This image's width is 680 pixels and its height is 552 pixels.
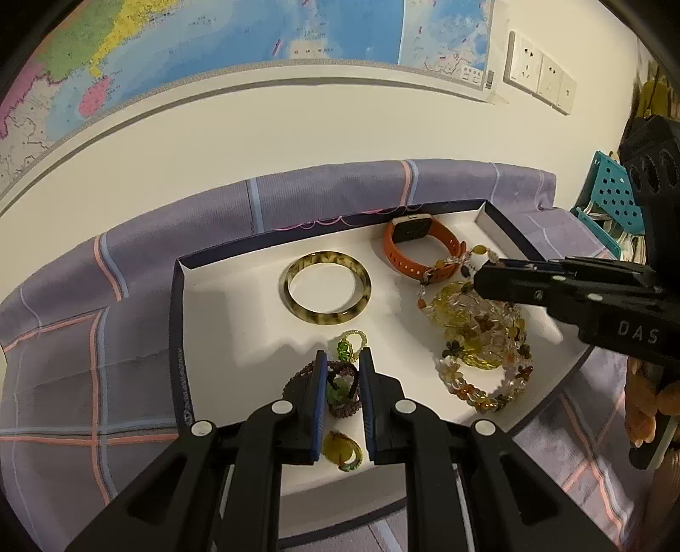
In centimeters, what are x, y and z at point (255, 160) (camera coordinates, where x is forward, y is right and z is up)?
(21.4, -8.0, 12.5)

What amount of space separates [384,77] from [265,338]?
0.258 metres

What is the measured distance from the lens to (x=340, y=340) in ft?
0.529

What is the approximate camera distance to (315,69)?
0.538 feet

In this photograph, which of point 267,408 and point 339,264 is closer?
point 267,408

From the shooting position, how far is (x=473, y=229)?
0.249 m

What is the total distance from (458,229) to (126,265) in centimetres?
34.0

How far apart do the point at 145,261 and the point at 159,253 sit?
0.061 feet

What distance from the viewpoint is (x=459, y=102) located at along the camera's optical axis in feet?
0.751

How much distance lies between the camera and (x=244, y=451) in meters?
0.058

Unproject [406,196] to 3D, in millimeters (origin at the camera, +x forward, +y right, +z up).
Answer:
(279, 76, 112)

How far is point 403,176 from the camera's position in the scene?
262 millimetres

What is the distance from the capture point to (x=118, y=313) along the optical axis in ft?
0.536

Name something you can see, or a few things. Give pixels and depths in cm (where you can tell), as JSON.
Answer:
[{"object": "tortoiseshell bangle", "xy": [325, 294]}, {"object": "green beaded strand", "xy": [347, 353]}, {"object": "yellow bead bracelet", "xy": [459, 306]}, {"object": "orange watch", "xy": [419, 251], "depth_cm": 21.9}, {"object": "dark red bead bracelet", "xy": [340, 408]}, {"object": "teal perforated basket", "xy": [612, 200]}]

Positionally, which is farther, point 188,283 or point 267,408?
point 188,283

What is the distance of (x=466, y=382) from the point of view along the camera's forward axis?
0.146 metres

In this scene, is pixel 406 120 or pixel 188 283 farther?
pixel 406 120

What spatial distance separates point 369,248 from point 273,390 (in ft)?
0.440
